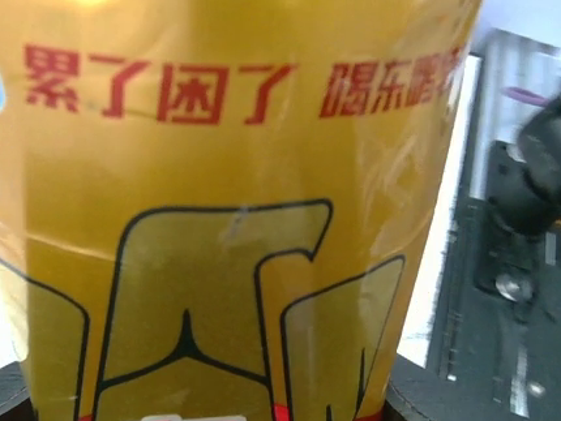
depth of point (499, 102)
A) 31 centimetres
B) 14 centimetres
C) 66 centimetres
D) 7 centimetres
C
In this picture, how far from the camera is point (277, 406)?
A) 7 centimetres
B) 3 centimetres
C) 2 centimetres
A
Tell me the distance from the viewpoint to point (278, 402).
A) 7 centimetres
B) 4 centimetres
A
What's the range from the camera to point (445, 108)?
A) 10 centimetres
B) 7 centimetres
B
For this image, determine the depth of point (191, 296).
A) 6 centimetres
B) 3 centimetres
A
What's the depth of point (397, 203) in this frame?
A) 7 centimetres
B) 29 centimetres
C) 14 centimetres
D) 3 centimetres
A
